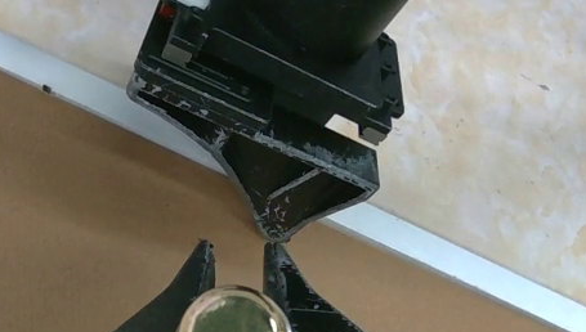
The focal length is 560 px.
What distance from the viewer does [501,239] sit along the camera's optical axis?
0.344 metres

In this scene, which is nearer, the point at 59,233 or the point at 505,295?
the point at 59,233

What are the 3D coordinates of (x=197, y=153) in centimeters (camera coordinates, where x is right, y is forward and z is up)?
(-5.0, 28.5, 0.6)

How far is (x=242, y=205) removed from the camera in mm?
283

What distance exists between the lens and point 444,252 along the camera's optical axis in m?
0.310

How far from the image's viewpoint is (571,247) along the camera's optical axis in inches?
14.05

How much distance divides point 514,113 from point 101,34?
0.268 m

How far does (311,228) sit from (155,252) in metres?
0.082

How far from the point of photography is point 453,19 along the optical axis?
397mm

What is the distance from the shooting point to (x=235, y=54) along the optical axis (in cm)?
19.2

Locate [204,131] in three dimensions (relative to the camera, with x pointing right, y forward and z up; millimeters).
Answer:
(-34, 212, 13)

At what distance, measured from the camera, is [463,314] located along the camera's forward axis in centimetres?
30.3

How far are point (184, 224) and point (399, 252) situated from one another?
114mm

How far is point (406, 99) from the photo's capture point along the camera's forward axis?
36.0 centimetres

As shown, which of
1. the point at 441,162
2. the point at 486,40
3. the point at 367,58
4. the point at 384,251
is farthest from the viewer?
the point at 486,40

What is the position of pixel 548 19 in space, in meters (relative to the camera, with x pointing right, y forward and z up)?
(0.184, 0.424, 0.106)

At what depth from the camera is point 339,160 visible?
215 millimetres

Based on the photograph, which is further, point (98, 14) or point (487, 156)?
point (487, 156)

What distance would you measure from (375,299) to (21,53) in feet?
0.726

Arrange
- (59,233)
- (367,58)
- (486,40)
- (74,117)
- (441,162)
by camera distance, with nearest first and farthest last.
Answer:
(367,58), (59,233), (74,117), (441,162), (486,40)

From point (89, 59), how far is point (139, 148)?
0.226 feet

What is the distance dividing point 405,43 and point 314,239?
16.0 cm

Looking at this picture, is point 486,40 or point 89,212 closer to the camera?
point 89,212
